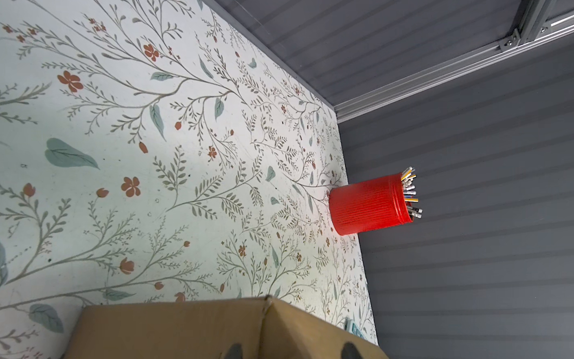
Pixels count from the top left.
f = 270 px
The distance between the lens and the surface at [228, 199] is 32.7 centimetres.
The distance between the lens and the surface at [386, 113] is 80.2 centimetres.
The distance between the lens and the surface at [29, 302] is 15.8 centimetres.
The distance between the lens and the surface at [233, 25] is 43.6 centimetres.
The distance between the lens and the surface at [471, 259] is 65.6 centimetres.
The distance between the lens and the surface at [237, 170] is 35.5 centimetres.
